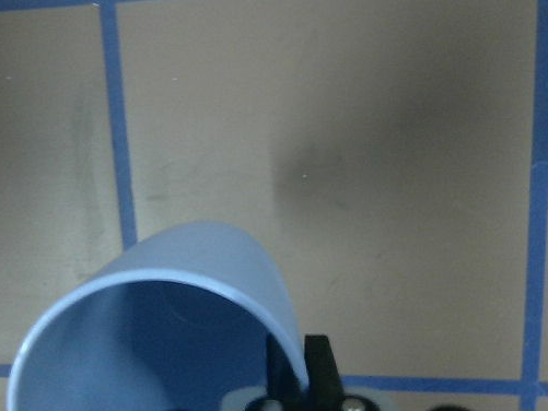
Question: Give the 3D distance separating the spot at column 349, row 333 and the spot at column 245, row 148.
Answer: 5.0in

Question: The spot at column 26, row 122 or the spot at column 282, row 382: which one is nearer the camera?
Answer: the spot at column 282, row 382

Question: Say how far the spot at column 438, row 161 is from the spot at column 482, row 400.
Answer: 5.9in

Question: From the camera, how far is the spot at column 349, row 333?
Answer: 12.2in

Question: Measure the straight-line distance from the spot at column 524, row 49 to the spot at column 26, row 122.
Answer: 11.1in

Question: What distance is the spot at column 438, row 161 from the camera at?
Answer: 11.1in

